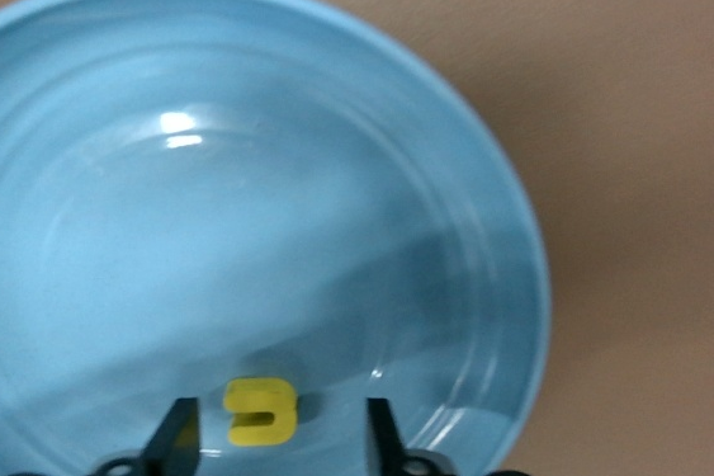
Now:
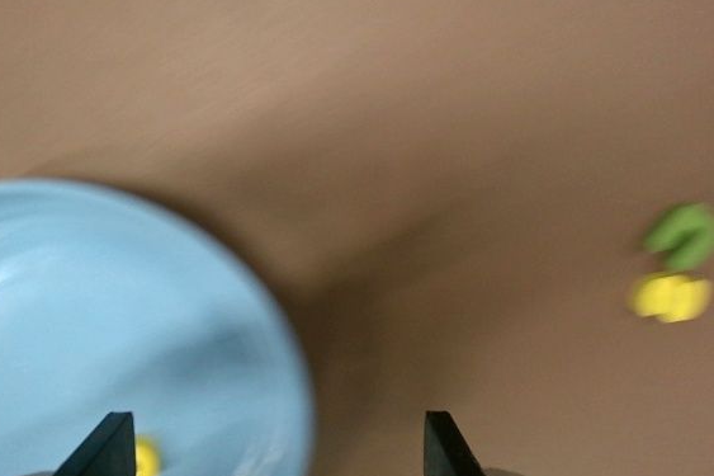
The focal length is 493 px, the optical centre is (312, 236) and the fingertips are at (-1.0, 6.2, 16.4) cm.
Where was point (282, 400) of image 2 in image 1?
[496, 357]
